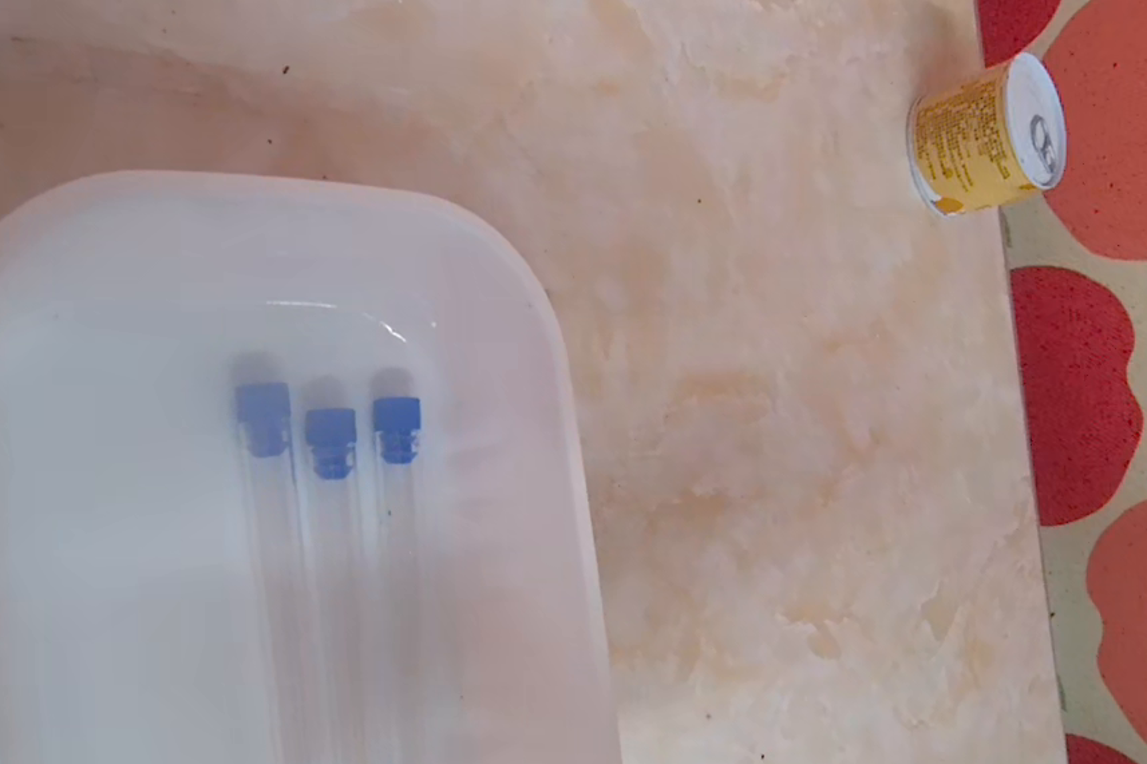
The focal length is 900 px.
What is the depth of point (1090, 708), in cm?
68.2
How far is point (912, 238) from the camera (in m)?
0.547
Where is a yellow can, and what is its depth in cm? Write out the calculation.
Location: (988, 134)
Opposite edges: (912, 164), (1062, 111)
Size in the image = √((1062 - 912)² + (164 - 111)²) = 159 px
Actual size ≈ 9.3 cm
Distance = focal length × actual size / size in the image = 900 × 9.3 / 159 = 52.6 cm
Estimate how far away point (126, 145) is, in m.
0.266
